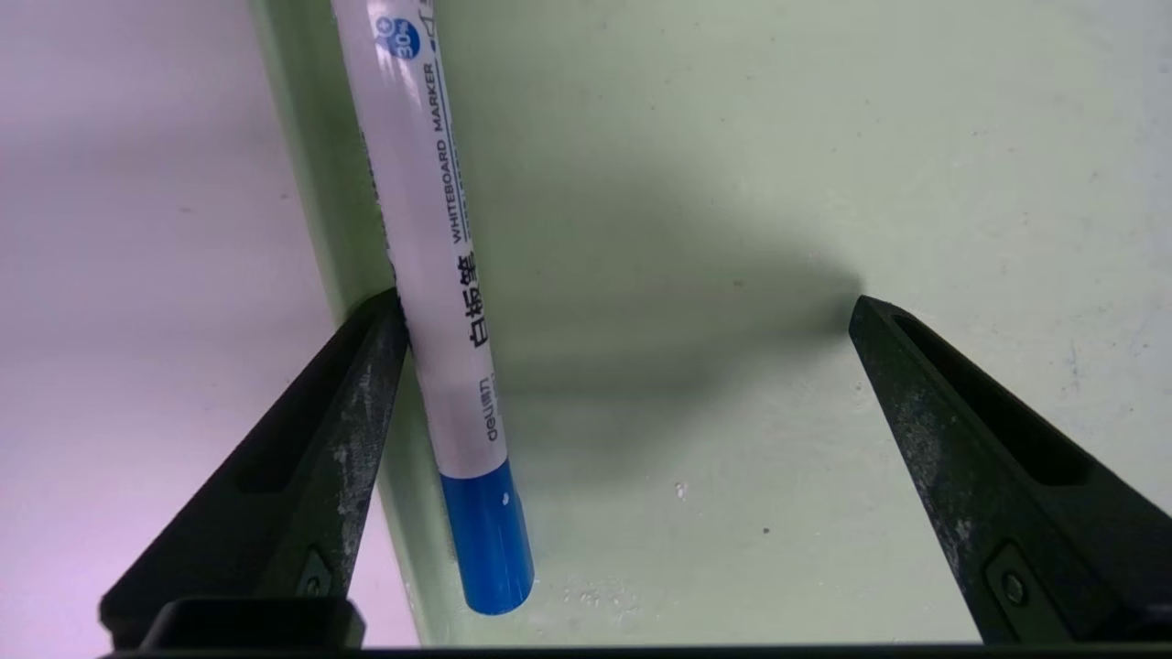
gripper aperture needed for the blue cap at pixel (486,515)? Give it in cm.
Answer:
1.7 centimeters
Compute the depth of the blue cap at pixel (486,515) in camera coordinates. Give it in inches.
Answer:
5.1 inches
